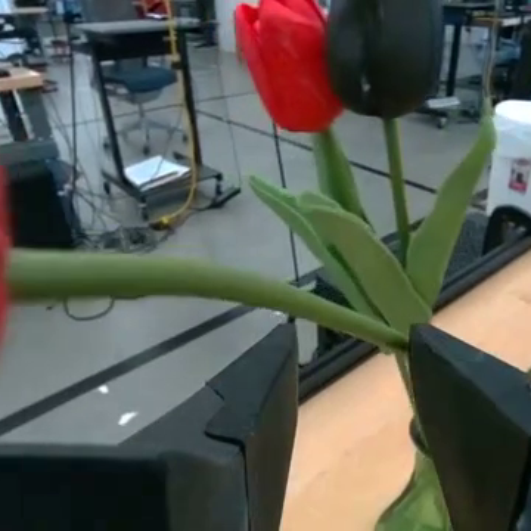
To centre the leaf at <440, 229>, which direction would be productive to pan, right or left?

right

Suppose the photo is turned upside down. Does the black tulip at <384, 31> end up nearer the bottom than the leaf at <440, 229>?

yes

